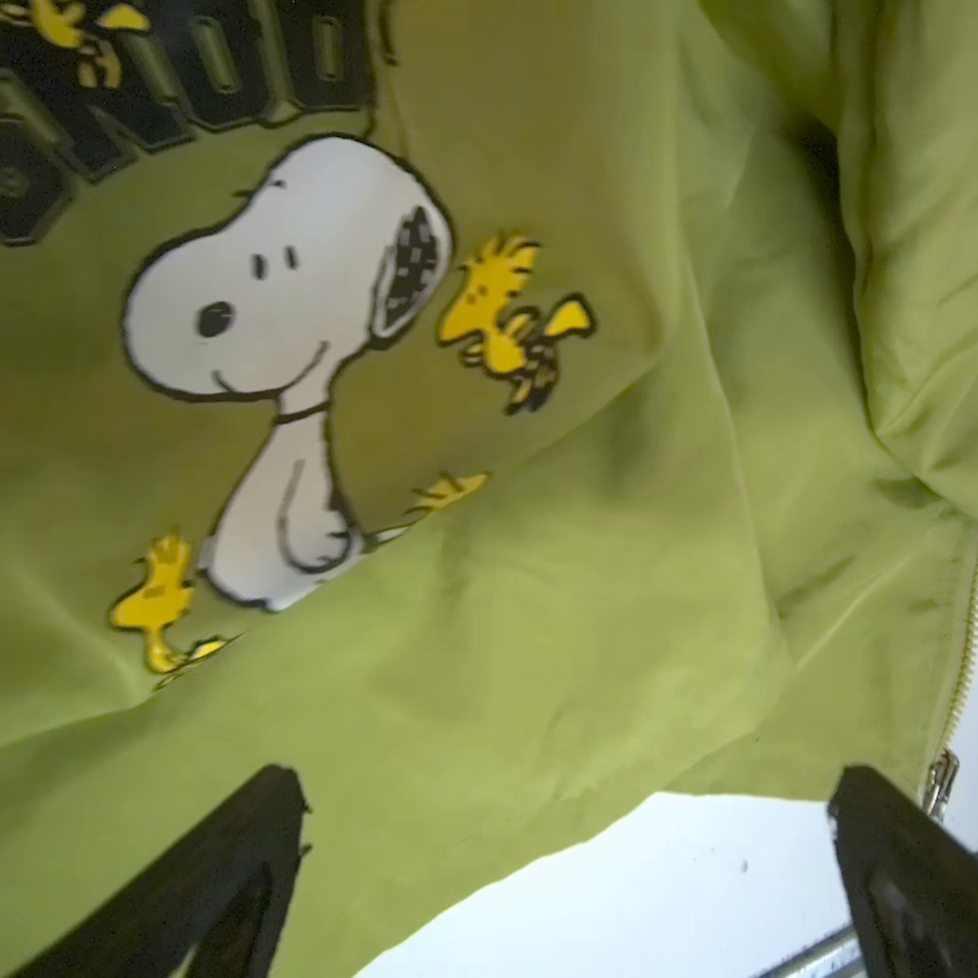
If the pale zipper at (943, 772) were removed, would the number of items to the left of the gripper, from the camera's view, go down? no
Would it be wrong to say the gripper is to the right of the pale zipper at (943, 772) in the wrist camera image? yes
